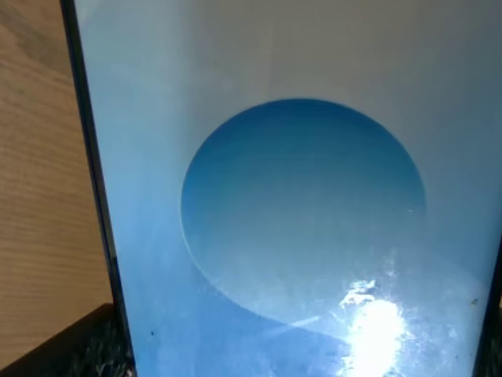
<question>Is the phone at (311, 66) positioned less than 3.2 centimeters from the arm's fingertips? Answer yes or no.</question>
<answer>No</answer>
